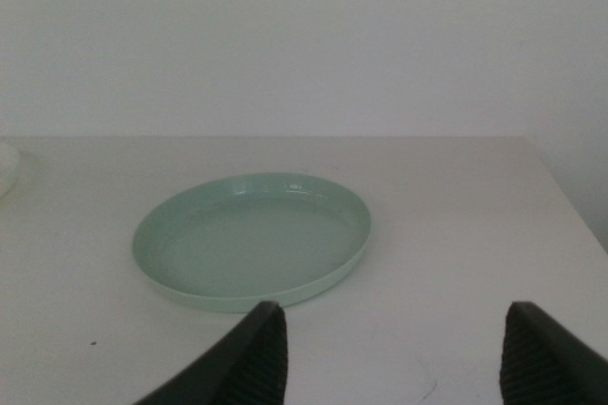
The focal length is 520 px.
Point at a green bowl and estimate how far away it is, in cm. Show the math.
Position in the image: (253, 238)
Edge pixels: (137, 261), (370, 222)
Size in the image = sqrt((370 - 137)^2 + (261 - 222)^2) = 236 px
True size ≈ 18.4 cm
Distance from the camera = focal length * true size / size in the image = 520 * 18.4 / 236 = 40.5 cm
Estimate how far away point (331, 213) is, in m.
0.48
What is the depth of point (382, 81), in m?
0.61
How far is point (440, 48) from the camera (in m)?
0.59
